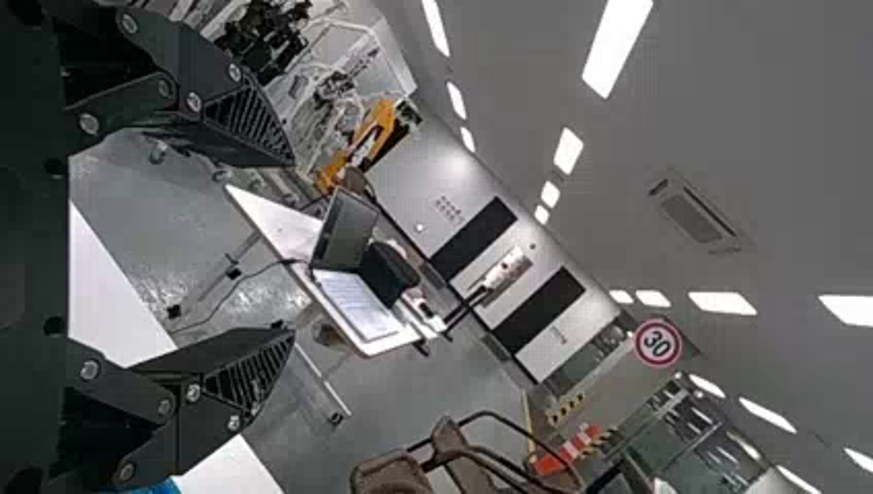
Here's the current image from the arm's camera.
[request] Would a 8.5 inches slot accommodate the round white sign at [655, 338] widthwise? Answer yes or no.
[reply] no
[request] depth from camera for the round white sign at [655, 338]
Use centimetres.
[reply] 448.6 centimetres
